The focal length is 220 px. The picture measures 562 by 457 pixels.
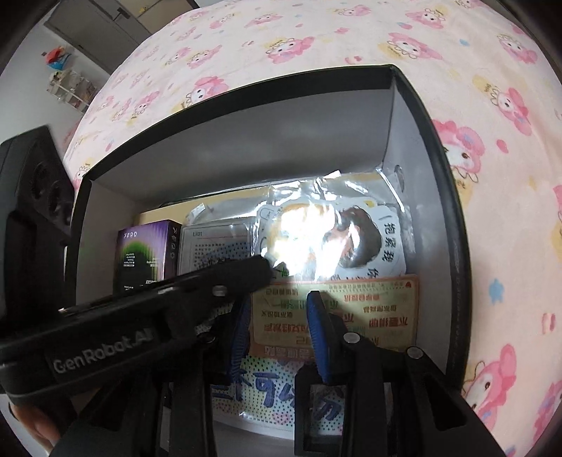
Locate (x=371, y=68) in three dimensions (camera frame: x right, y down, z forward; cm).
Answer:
(4.9, -8.9, 7.8)

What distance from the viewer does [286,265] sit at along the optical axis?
0.442ft

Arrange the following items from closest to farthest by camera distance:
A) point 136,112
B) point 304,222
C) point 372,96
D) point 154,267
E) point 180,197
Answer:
1. point 372,96
2. point 304,222
3. point 154,267
4. point 180,197
5. point 136,112

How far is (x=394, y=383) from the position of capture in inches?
2.46

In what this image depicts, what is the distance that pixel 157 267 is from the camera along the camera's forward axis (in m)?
0.172

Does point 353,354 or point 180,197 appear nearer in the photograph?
point 353,354

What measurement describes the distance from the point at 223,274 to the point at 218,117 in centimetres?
9.9

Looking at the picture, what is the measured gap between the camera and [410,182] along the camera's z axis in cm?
10.7

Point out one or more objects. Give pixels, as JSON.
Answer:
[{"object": "soft pink cartoon-print blanket", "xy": [316, 39]}]

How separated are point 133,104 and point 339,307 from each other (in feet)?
1.958

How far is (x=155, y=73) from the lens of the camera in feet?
1.242

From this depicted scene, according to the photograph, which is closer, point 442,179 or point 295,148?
point 442,179

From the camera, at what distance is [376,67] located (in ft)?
0.253

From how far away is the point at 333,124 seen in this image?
123mm

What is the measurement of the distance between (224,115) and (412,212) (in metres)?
0.130

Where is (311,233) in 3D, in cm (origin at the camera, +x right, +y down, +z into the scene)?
(2.1, -0.4, 13.4)

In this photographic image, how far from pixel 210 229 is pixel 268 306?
0.247ft

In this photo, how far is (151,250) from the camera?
17.9 cm
